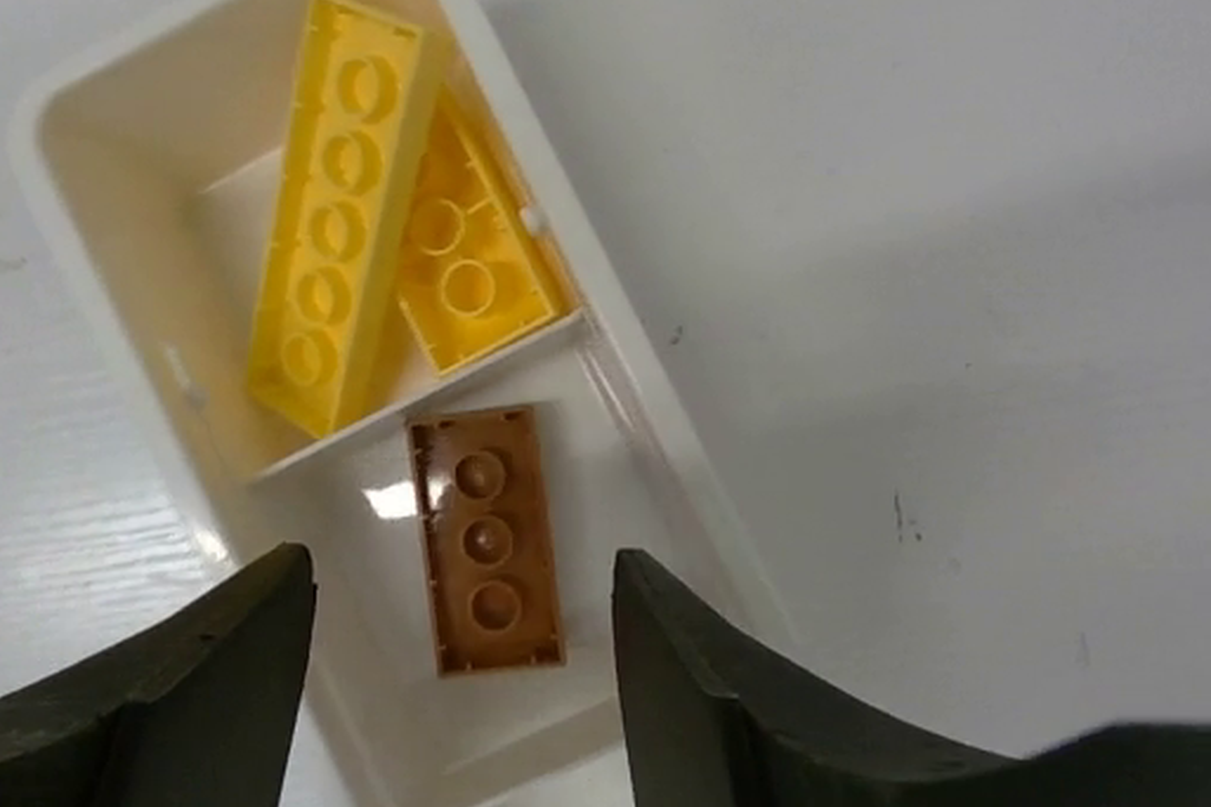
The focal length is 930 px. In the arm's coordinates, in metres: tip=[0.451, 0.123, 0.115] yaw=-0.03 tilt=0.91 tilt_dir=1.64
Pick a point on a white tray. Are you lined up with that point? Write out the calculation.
White tray: at (487, 782)
Spot straight below the gripper: (511, 539)
Error right in the image ≈ -0.004 m
Error up in the image ≈ -0.056 m
Image right, in the arm's axes = (cos(yaw), sin(yaw)) = (cos(-0.03), sin(-0.03)) = (1.000, -0.030)
Image up, in the arm's axes = (-sin(yaw), cos(yaw)) = (0.030, 1.000)
Move = error right × image right + error up × image up = -0.004 × (1.000, -0.030) + (-0.056) × (0.030, 1.000) = (-0.006, -0.056) m
Target = tip + move = (0.451, 0.123) + (-0.006, -0.056) = (0.445, 0.067) m
Length of the move = √((-0.006)² + (-0.056)²) = 0.056 m
Lined up (within 0.02 m)? 0.056 ≥ 0.02, so no
